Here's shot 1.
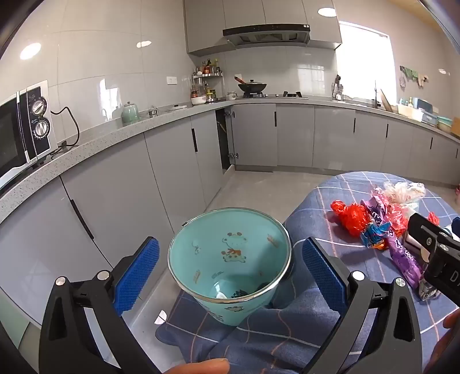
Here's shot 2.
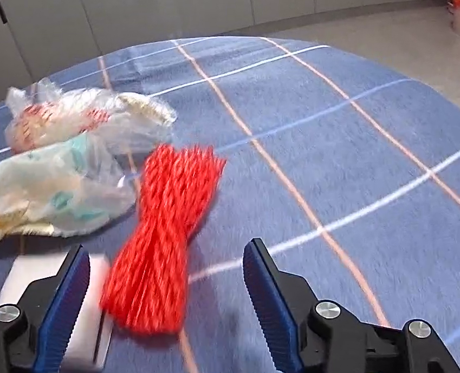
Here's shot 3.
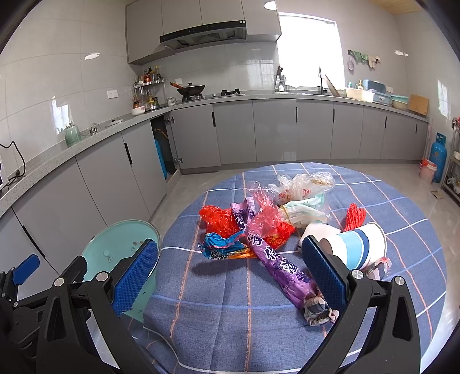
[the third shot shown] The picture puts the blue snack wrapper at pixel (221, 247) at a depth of 0.2 m.
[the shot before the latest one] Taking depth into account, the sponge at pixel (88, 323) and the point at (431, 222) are 0.2 m apart.
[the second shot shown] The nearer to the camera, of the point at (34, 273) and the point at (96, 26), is the point at (34, 273).
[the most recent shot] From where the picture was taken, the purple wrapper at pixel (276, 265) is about 0.2 m away.
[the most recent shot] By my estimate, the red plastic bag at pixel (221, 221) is 0.3 m from the camera.
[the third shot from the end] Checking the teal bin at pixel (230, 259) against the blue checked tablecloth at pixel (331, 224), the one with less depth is the blue checked tablecloth.
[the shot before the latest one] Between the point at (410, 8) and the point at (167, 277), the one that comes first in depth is the point at (167, 277).
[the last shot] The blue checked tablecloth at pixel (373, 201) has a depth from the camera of 0.3 m.
